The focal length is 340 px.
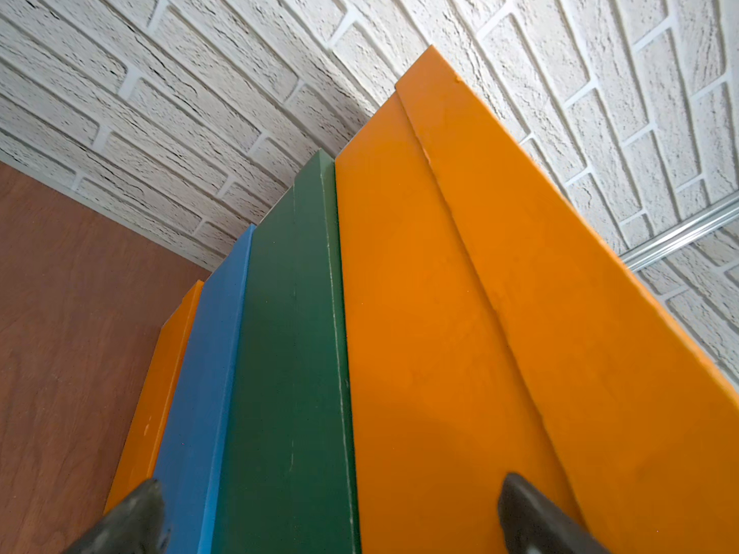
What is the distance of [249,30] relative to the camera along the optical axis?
1.402ft

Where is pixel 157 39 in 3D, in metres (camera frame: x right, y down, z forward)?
(-0.266, -0.277, 0.414)

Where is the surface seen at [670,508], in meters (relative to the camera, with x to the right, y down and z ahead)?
(0.065, 0.048, 0.080)

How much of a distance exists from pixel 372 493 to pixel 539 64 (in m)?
0.568

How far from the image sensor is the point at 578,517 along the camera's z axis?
9.0cm

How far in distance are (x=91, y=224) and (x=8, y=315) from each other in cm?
17.7

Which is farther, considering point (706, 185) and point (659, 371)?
point (706, 185)

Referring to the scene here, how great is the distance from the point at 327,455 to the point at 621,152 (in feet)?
2.291

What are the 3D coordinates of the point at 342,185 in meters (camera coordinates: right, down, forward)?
(-0.025, -0.071, 0.290)

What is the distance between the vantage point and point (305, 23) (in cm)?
43.5

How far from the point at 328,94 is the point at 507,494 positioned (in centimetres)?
50.9

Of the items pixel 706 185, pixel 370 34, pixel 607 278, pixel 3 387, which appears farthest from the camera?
pixel 706 185

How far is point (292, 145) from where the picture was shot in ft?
1.752

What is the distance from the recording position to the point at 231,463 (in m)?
0.207

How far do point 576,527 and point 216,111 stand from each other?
0.555 m

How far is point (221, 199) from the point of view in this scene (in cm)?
57.2

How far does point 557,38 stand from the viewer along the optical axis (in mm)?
494

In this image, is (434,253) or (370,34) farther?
(370,34)

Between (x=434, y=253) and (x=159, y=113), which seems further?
(x=159, y=113)

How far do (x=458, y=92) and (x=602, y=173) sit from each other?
564 mm

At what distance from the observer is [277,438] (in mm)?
187

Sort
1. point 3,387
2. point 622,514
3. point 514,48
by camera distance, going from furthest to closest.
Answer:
point 514,48
point 3,387
point 622,514

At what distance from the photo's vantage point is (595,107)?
568mm
